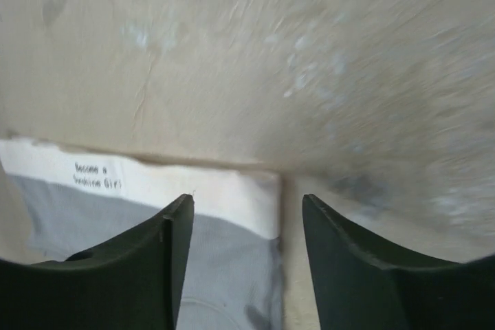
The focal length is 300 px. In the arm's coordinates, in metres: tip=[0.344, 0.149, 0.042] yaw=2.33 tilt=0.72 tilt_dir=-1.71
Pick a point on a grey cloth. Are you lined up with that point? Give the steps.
Grey cloth: pixel (232, 288)
Spot straight below the gripper: (271, 181)
Gap right in the image ≈ -0.031 m
Gap up in the image ≈ -0.093 m
Image right, in the arm's axes = (cos(yaw), sin(yaw)) = (cos(2.33), sin(2.33)) = (-0.688, 0.725)
Image up, in the arm's axes = (-sin(yaw), cos(yaw)) = (-0.725, -0.688)
Move = gap right * image right + gap up * image up = -0.031 * (-0.688, 0.725) + (-0.093) * (-0.725, -0.688) = (0.089, 0.042) m
Target = tip + move = (0.344, 0.149) + (0.089, 0.042) = (0.433, 0.191) m
Length of the move = sqrt(0.089^2 + 0.042^2) = 0.098 m
Lined up (within 0.02 m)? 0.098 >= 0.02, so no
